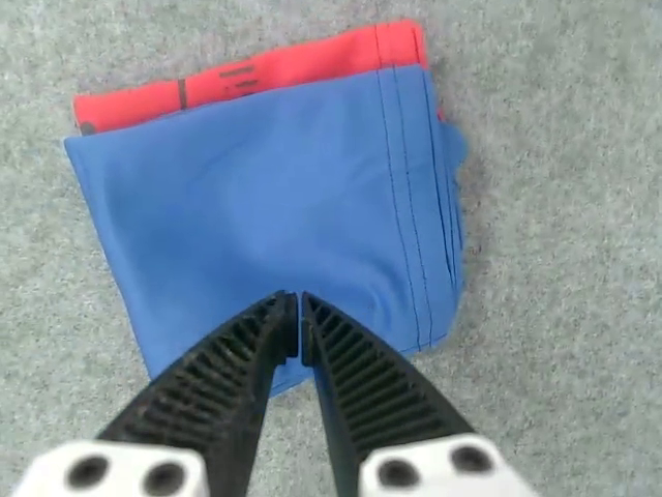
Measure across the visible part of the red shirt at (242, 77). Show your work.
Real span: about 17.0 cm
Endpoints: (73, 110), (425, 42)
Span in pixels = sqrt((425 - 73)^2 + (110 - 42)^2) = 359 px
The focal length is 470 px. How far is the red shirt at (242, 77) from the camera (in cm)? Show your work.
Depth = focal length * real span / span in pixels = 470 * 17.0 / 359 = 22.3 cm
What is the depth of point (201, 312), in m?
0.212
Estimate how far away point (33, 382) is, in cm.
25.4
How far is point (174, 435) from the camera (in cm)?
8.2
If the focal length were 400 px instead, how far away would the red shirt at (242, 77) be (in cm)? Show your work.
Depth = focal length * real span / span in pixels = 400 * 17.0 / 359 = 18.9 cm
